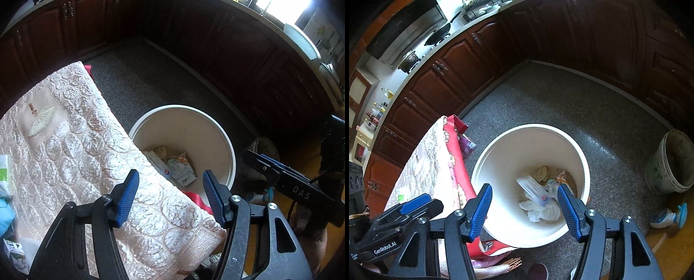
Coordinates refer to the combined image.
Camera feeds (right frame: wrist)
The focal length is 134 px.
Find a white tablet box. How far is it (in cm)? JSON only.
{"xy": [534, 189], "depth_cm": 44.7}
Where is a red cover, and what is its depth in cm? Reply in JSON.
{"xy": [455, 155], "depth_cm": 29.9}
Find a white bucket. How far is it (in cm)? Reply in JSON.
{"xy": [483, 168], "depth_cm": 33.5}
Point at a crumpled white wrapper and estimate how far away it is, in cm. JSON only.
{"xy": [541, 212], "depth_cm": 42.2}
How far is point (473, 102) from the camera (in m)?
1.32
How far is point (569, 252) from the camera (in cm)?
48.7
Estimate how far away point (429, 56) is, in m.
0.71
